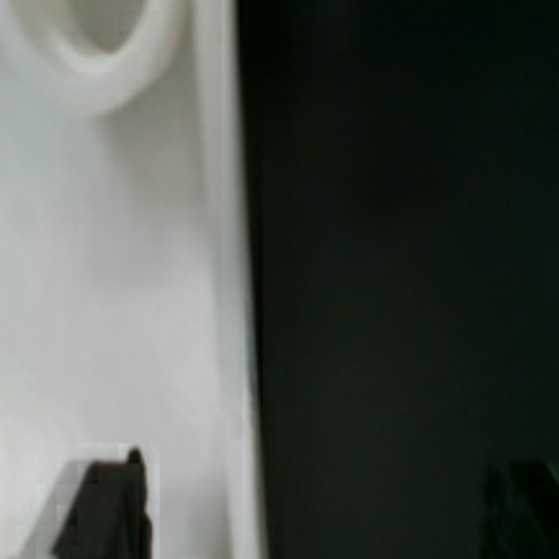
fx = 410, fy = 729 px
Where in the image do you see a panel, and how far from the camera (in centimeters)?
<112, 274>, 11.1 centimetres

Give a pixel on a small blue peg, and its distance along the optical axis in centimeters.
I don't see a small blue peg.

